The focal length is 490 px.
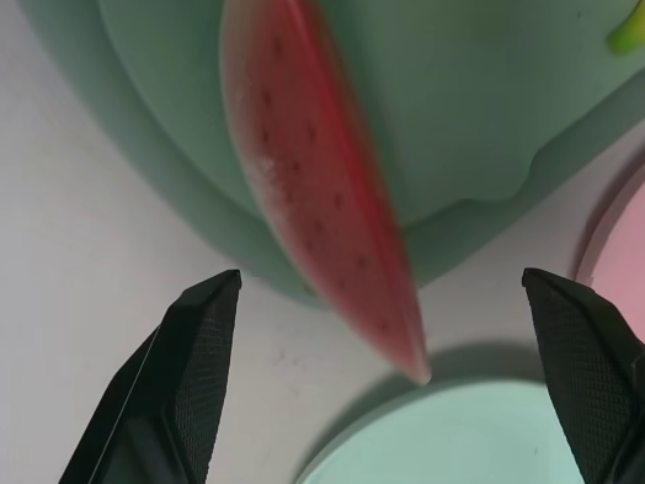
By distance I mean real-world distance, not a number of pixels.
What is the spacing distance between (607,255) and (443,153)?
0.10 m

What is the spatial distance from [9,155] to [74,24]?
50 mm

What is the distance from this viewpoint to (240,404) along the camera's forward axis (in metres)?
0.21

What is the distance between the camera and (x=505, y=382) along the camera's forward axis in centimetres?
22.1

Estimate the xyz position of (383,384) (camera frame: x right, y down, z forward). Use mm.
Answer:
(29, 67, 225)

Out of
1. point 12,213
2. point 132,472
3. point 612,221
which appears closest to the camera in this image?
point 132,472

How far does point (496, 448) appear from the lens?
244 mm

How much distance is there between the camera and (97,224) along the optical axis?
7.20 inches

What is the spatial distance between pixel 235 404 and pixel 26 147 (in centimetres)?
13.0

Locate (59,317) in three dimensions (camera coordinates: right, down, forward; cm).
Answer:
(-10.2, 2.9, 19.1)

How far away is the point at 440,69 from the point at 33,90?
14.4cm

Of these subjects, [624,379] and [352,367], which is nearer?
[624,379]

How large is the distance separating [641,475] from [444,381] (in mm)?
155

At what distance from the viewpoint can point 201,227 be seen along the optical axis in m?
0.19

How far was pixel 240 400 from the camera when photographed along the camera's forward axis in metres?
0.21

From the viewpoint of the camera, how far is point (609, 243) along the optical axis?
218mm

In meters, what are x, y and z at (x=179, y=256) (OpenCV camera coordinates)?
(-0.056, 0.006, 0.192)

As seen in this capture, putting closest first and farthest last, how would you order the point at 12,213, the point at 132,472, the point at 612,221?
the point at 132,472 < the point at 12,213 < the point at 612,221

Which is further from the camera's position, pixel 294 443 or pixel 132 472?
pixel 294 443

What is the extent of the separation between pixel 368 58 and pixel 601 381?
0.453ft

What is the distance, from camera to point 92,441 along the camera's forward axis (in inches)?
2.82

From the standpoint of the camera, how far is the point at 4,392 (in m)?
0.20

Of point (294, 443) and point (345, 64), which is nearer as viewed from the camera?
point (345, 64)
